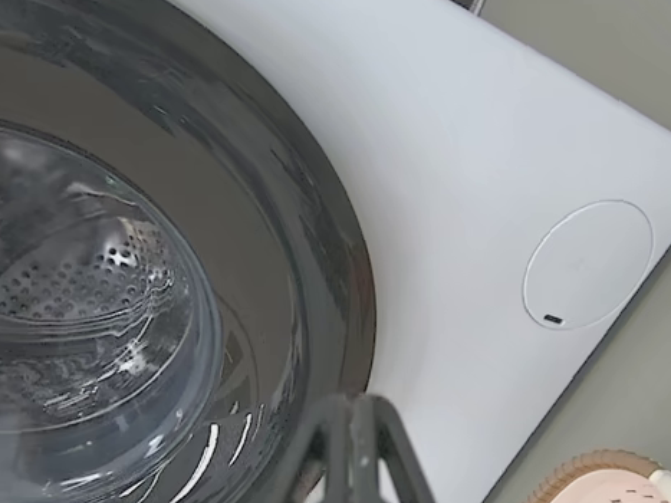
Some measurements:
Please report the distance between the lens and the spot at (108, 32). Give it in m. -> approximately 0.354 meters
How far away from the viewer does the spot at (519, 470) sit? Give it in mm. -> approximately 575 millimeters
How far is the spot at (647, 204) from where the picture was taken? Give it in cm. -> approximately 48.7 centimeters
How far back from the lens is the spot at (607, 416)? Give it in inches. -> approximately 21.5 inches
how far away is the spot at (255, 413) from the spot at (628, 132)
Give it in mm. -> approximately 302 millimeters
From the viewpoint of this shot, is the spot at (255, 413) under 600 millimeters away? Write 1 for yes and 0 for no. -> 1
